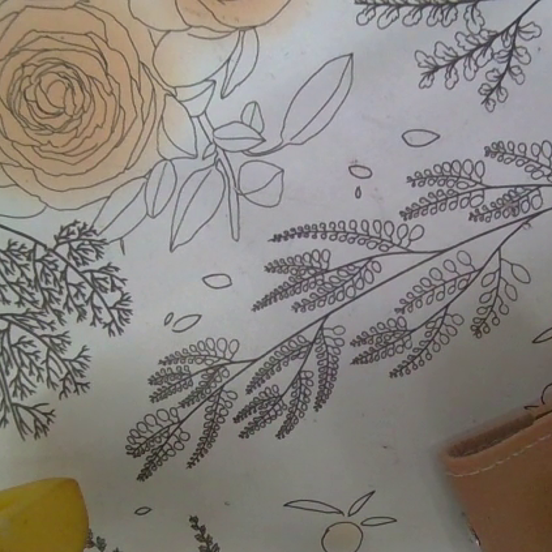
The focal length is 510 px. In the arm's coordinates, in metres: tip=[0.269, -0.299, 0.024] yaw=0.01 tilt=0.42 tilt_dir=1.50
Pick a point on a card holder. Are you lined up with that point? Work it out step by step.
Card holder: at (522, 475)
Spot straight below the gripper: (336, 482)
Offset right in the picture ~ 0.034 m
Offset up in the picture ~ 0.005 m
Picture right, in the arm's axes = (cos(yaw), sin(yaw)) = (cos(0.01), sin(0.01)) = (1.000, 0.010)
Picture up, in the arm's axes = (-sin(yaw), cos(yaw)) = (-0.010, 1.000)
Move = offset right * picture right + offset up * picture up = 0.034 * (1.000, 0.010) + 0.005 * (-0.010, 1.000) = (0.034, 0.005) m
New position = tip + move = (0.269, -0.299) + (0.034, 0.005) = (0.303, -0.294) m
Distance to move = sqrt(0.034**2 + 0.005**2) = 0.034 m
Lined up (within 0.02 m)? 0.034 >= 0.02, so no
